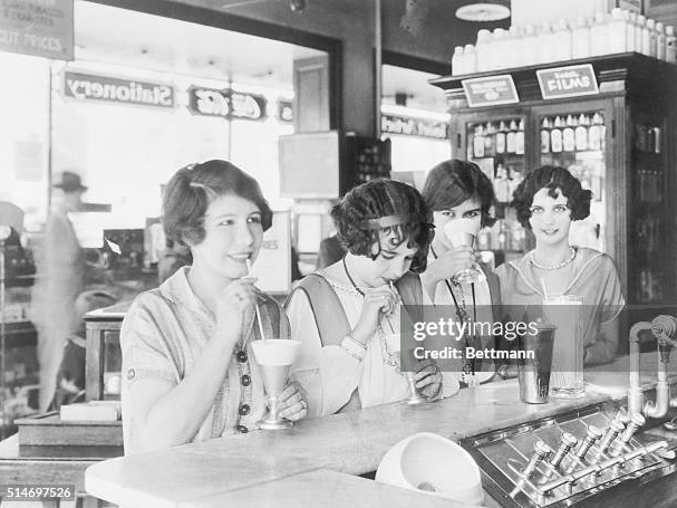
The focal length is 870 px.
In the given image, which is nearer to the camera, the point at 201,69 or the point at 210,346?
the point at 210,346

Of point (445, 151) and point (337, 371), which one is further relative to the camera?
point (445, 151)

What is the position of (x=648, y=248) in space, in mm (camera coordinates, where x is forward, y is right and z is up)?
(3249, 1158, 21)

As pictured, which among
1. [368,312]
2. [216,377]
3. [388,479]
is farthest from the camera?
[368,312]

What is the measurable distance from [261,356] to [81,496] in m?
1.18

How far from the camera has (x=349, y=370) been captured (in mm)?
2295

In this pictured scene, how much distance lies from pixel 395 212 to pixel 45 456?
51.3 inches

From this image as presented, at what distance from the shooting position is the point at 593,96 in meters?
3.36

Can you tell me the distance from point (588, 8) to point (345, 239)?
1.49m

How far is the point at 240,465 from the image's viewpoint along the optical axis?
1535mm

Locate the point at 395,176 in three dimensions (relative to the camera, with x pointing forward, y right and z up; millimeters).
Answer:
(3099, 203, 274)

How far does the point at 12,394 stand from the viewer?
120 inches

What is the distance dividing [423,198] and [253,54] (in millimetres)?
978

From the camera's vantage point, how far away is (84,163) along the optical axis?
301cm

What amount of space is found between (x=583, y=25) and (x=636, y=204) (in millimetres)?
707

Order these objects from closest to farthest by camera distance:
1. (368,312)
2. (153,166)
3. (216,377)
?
1. (216,377)
2. (368,312)
3. (153,166)

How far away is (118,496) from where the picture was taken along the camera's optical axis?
139cm

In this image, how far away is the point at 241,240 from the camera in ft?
6.86

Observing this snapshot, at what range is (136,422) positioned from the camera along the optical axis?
5.92 ft

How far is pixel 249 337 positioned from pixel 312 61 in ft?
4.95

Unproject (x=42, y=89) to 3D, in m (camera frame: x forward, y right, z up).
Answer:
(2.96, -1.01, 0.56)

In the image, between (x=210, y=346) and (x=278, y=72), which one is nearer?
(x=210, y=346)

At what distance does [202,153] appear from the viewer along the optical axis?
2.98 m
